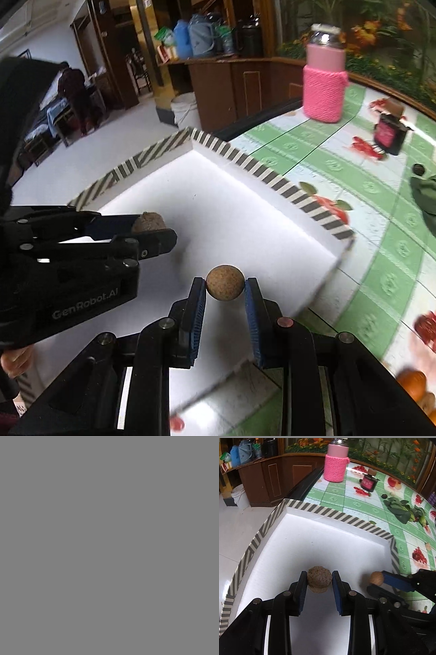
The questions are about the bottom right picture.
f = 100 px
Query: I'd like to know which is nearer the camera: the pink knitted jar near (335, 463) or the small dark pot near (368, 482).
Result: the pink knitted jar
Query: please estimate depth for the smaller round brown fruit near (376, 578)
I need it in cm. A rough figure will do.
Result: 12 centimetres
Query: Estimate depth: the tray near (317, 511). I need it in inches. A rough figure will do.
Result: 7 inches
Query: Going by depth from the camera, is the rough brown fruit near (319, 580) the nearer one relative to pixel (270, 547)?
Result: yes
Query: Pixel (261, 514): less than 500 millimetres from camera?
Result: no
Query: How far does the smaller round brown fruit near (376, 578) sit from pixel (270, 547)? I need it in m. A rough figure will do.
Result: 0.16 metres
